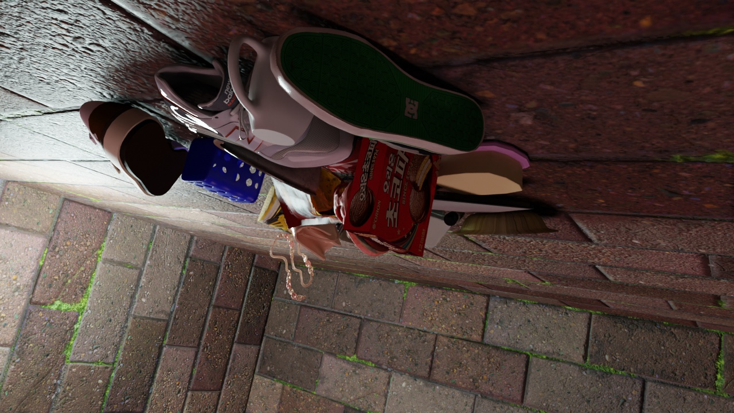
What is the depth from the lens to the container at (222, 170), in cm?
93.7
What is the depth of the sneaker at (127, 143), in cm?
91.2
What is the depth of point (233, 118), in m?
0.547
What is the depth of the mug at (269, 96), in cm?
51.0
